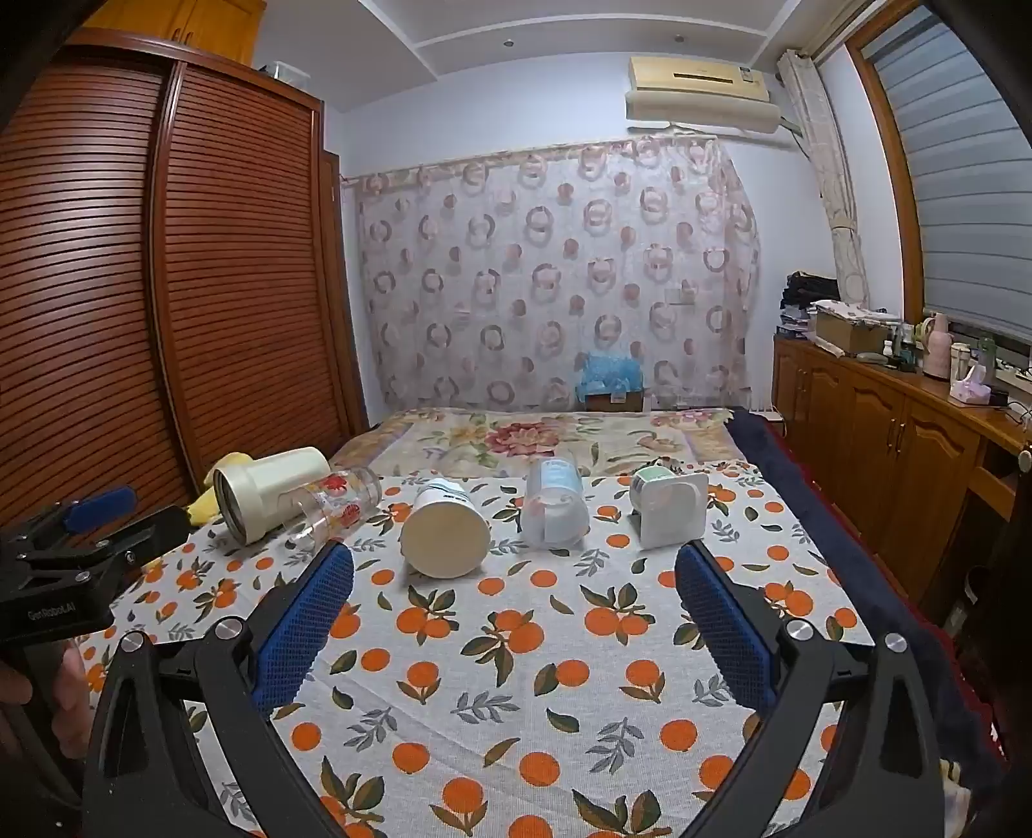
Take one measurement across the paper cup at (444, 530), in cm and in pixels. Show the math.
Physical span ~ 7.0 cm
Opposite edges: (409, 515), (488, 550)
Span in pixels = sqrt((488 - 409)**2 + (550 - 515)**2) = 86 px
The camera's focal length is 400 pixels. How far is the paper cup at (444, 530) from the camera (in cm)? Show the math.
Depth = focal length * physical span / span in pixels = 400 * 7.0 / 86 = 32.6 cm
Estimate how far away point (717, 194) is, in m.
1.678
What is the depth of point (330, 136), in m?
1.849
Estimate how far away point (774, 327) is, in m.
1.885
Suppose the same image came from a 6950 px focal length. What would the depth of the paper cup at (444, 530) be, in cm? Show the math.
Depth = focal length * physical span / span in pixels = 6950 * 7.0 / 86 = 565.7 cm
